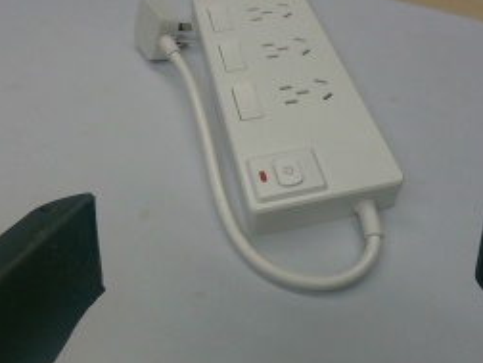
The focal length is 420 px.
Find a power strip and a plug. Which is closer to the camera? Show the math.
Power strip: pixel (315, 164), depth ≈ 22.3 cm
Plug: pixel (158, 20), depth ≈ 28.8 cm
Comparison: 22.3 < 28.8
Closer: power strip
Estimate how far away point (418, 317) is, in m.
0.203
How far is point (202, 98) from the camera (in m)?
0.291
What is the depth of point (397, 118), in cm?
27.9
